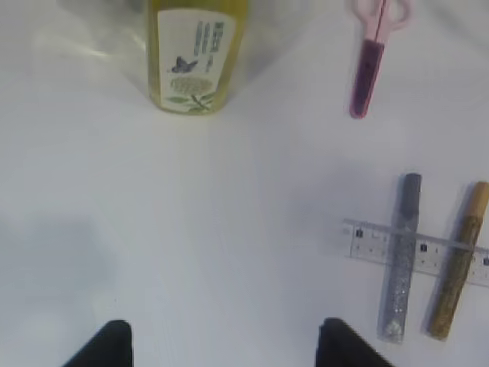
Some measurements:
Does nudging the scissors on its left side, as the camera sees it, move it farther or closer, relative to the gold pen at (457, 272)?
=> closer
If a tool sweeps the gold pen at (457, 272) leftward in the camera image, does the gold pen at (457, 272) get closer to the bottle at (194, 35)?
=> yes
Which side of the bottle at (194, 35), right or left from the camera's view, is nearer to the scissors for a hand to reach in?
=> right
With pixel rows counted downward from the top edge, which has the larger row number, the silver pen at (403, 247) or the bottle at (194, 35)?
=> the silver pen
